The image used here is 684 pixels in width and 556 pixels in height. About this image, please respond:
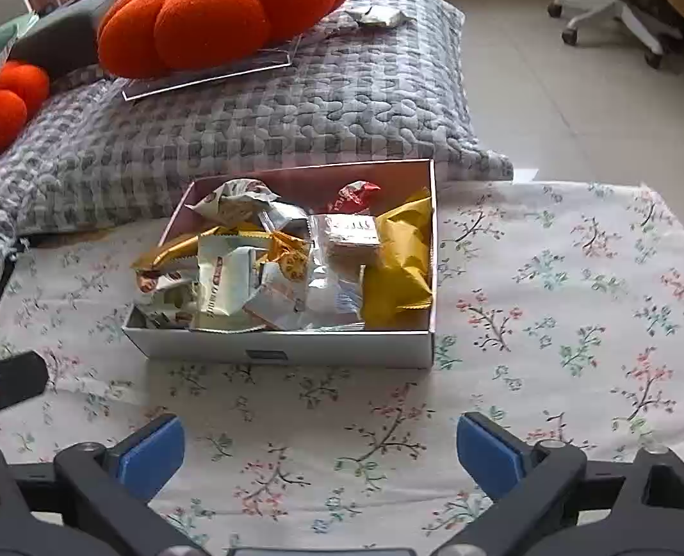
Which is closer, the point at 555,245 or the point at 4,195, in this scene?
the point at 555,245

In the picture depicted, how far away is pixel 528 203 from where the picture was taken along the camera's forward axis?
0.454 metres

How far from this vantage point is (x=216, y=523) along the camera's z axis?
29.7cm

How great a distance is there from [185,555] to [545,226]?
1.465 ft

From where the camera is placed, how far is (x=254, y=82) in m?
0.558

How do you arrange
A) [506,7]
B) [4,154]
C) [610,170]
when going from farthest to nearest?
[506,7] → [610,170] → [4,154]

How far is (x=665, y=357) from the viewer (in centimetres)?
32.2

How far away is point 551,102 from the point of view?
120.1 centimetres

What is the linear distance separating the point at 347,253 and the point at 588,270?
22.4cm

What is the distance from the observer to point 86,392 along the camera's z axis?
1.262 feet

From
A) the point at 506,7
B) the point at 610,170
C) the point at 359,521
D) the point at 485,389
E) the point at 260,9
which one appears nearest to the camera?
the point at 359,521

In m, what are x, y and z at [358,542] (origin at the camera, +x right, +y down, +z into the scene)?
(0.012, 0.169, 0.273)

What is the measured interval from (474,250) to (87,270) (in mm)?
417

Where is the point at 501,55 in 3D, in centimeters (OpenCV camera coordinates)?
(54.2, -75.8, 143.1)

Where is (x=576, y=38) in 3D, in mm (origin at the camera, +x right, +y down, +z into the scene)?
(856, -879, 1425)

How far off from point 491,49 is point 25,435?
1671 mm

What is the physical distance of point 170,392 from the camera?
1.233 ft

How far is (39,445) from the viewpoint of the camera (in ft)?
1.155

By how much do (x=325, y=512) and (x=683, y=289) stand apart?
367 mm

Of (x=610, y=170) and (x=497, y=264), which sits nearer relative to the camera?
(x=497, y=264)

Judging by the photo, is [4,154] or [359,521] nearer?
[359,521]

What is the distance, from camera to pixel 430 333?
0.317 meters

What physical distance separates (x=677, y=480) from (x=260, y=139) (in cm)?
48.4
